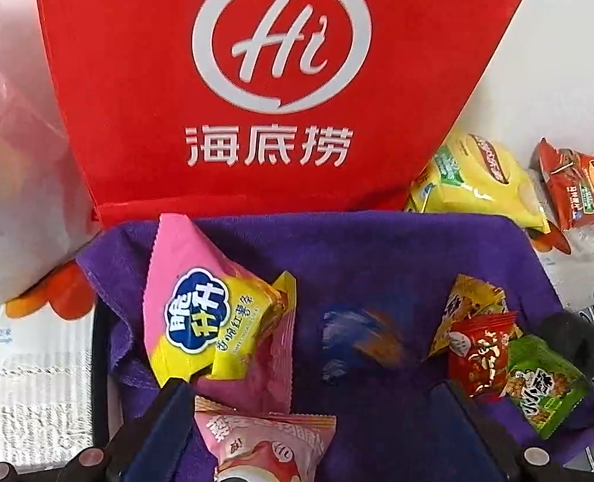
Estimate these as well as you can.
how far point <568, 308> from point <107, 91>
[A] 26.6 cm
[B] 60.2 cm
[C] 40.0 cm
C

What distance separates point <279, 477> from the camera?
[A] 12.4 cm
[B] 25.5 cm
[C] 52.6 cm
A

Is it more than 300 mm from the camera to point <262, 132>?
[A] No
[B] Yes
A

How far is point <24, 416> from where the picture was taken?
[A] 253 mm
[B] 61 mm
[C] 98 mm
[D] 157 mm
D

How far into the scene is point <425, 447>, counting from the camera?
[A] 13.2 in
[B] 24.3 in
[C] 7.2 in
C

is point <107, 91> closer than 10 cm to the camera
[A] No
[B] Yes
A

